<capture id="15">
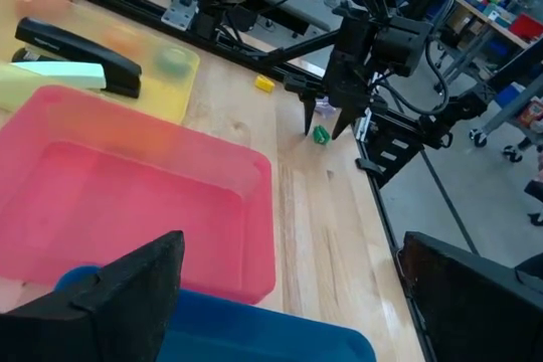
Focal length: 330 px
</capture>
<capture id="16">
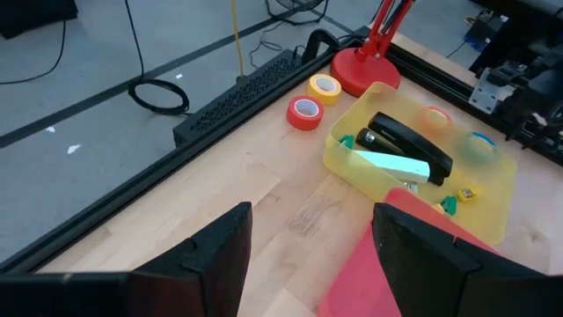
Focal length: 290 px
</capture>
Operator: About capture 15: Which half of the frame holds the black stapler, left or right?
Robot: left
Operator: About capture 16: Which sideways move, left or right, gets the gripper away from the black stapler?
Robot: left
